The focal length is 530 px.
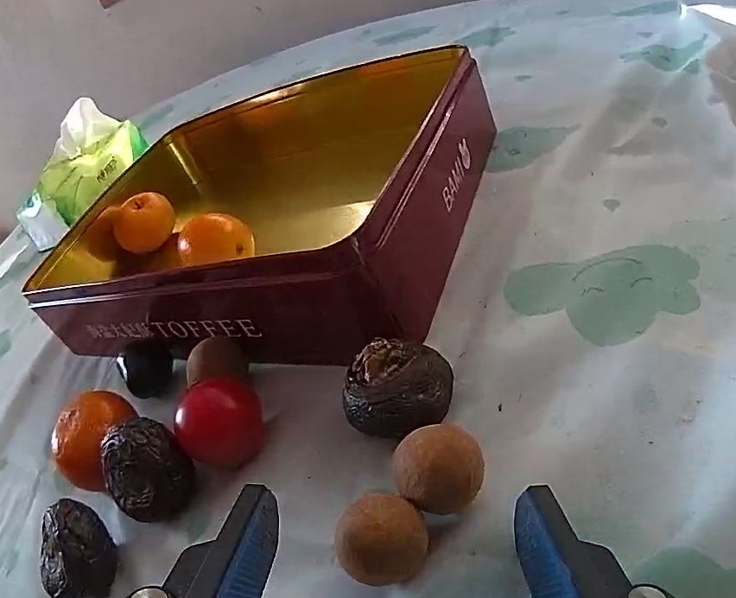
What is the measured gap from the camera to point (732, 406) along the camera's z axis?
0.388 ft

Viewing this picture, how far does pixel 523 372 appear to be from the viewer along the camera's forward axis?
0.513ft

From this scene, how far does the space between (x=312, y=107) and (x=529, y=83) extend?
0.456 ft

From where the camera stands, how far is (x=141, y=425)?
0.547 ft

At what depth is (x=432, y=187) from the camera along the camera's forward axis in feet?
0.635

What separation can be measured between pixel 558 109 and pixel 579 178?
80 millimetres

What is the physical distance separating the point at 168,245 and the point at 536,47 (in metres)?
0.303

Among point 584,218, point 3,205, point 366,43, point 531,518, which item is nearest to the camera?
point 531,518

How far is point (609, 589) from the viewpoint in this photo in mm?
72

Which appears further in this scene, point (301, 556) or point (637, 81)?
point (637, 81)

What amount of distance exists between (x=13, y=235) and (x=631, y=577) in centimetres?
79.1

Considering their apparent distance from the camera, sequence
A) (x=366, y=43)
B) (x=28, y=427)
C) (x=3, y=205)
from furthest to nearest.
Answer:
(x=3, y=205) → (x=366, y=43) → (x=28, y=427)

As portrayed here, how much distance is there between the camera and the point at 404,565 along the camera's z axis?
0.115 metres

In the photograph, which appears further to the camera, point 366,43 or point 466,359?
point 366,43

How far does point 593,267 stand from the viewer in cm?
17.6

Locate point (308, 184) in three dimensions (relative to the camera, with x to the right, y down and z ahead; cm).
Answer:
(-3.5, -6.9, 31.2)

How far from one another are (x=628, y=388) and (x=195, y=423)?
135 mm

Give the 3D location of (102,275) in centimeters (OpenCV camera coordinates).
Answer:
(-17.5, -1.9, 32.1)

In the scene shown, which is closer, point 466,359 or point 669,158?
point 466,359

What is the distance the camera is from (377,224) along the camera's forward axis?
0.162 meters

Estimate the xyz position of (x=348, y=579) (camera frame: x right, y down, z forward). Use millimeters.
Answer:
(-6, 75, 129)

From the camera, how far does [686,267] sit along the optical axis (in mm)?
160
